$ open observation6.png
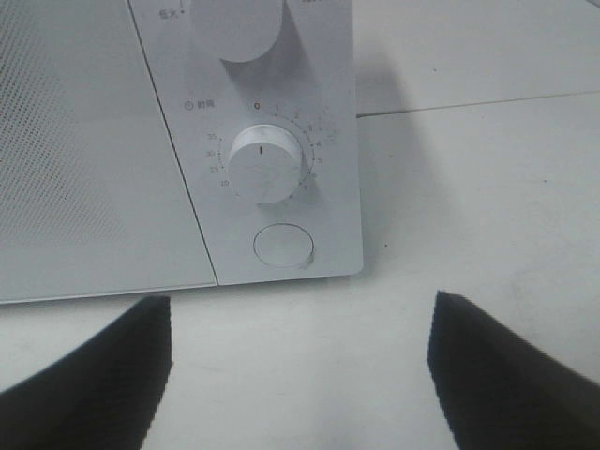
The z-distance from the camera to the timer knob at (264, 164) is 22.3 cm.
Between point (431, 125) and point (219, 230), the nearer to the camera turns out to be point (219, 230).
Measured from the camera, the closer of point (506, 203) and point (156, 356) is point (156, 356).
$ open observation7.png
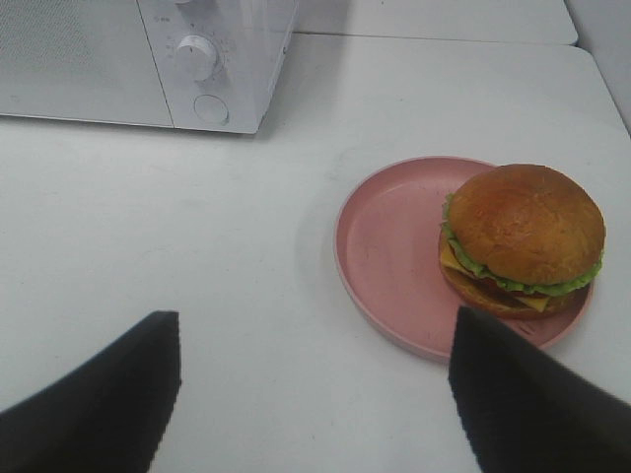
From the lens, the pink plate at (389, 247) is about 43.8 cm away.
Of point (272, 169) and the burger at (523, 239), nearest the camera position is the burger at (523, 239).
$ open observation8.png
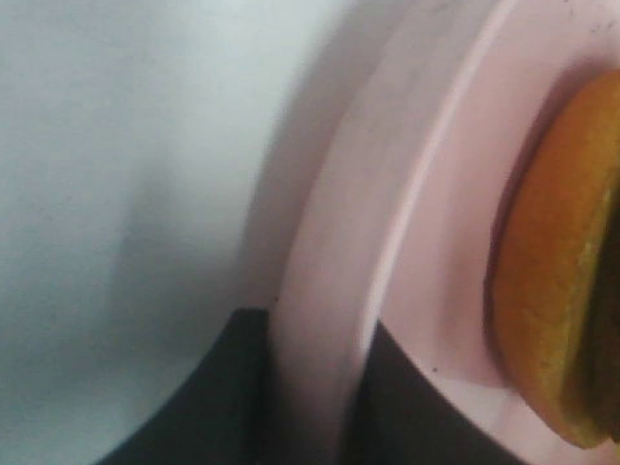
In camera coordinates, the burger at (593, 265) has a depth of 14.6 cm.
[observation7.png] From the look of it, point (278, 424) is 34.5 cm from the camera.
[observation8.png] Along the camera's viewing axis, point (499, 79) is 14.6 cm out.
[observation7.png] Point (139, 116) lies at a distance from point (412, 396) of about 39.2 cm.
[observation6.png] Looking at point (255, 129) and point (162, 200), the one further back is point (162, 200).
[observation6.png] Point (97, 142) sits 23.9 cm from the camera.
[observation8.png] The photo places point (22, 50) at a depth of 9.2 cm.
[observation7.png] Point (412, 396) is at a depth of 35.6 cm.
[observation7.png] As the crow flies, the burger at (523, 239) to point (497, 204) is 3.1 cm.
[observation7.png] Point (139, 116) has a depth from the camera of 53.1 cm.
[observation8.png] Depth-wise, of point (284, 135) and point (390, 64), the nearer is point (390, 64).
